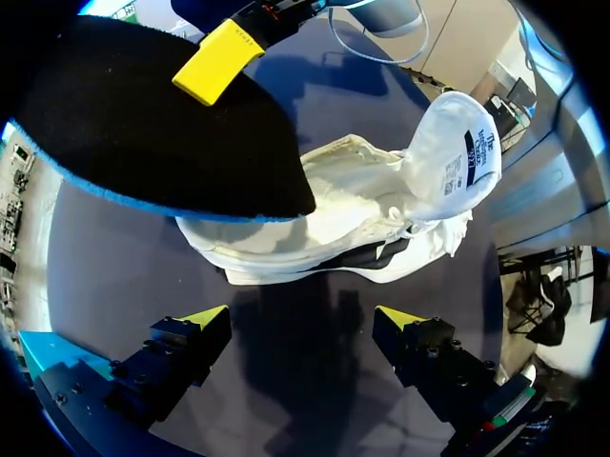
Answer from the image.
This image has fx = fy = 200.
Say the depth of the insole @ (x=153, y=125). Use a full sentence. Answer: From where the picture was taken, the insole @ (x=153, y=125) is about 4.0 cm away.
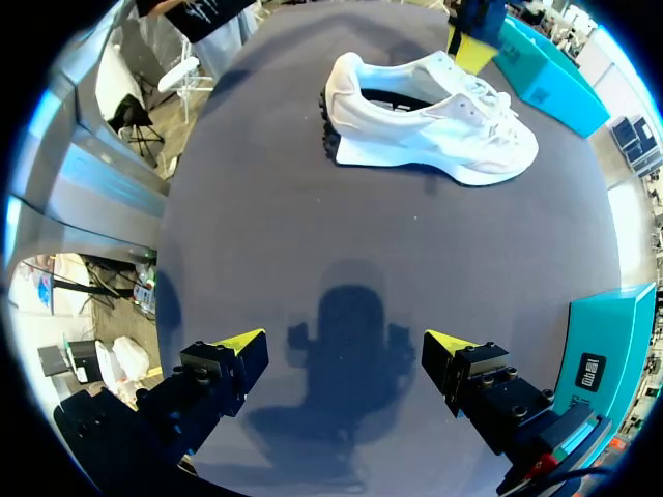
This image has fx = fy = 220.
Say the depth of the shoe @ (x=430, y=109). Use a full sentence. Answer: From where the picture was taken, the shoe @ (x=430, y=109) is about 14.4 cm away.
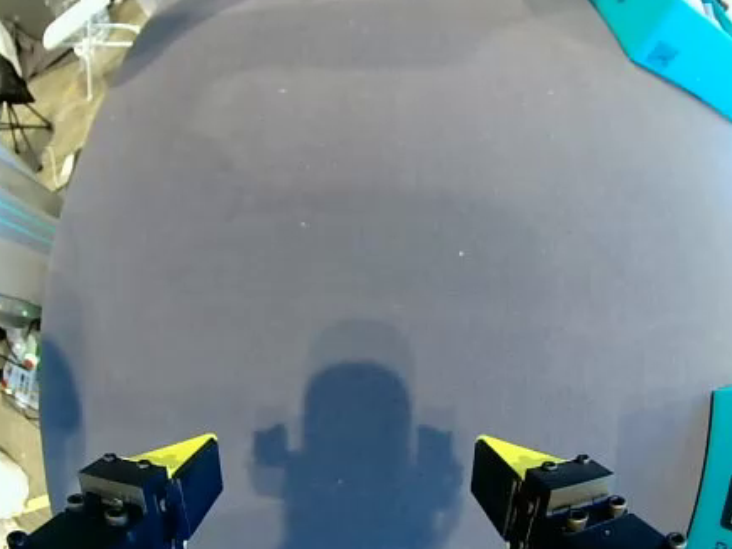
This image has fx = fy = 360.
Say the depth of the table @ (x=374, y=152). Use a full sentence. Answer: From where the picture was taken, the table @ (x=374, y=152) is about 25.6 cm away.
